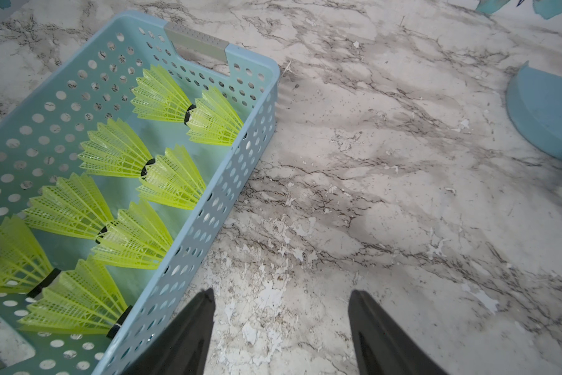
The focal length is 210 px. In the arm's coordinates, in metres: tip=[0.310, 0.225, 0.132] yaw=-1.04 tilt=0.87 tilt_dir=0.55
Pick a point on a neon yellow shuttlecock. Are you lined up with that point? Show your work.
Neon yellow shuttlecock: at (71, 211)
Going straight down, the gripper lands at: (280, 293)
Gap right in the image: about -0.196 m
Gap up in the image: about 0.065 m
Image right, in the arm's axes = (cos(yaw), sin(yaw)) = (cos(-1.04), sin(-1.04)) = (0.506, -0.862)
Image up, in the arm's axes = (-sin(yaw), cos(yaw)) = (0.862, 0.506)
Move = gap right * image right + gap up * image up = -0.196 * (0.506, -0.862) + 0.065 * (0.862, 0.506) = (-0.043, 0.202) m
New position = tip + move = (0.310, 0.225) + (-0.043, 0.202) = (0.267, 0.427) m
Distance to move = sqrt((-0.043)^2 + 0.202^2) = 0.207 m
Lined up (within 0.02 m)? 0.207 >= 0.02, so no
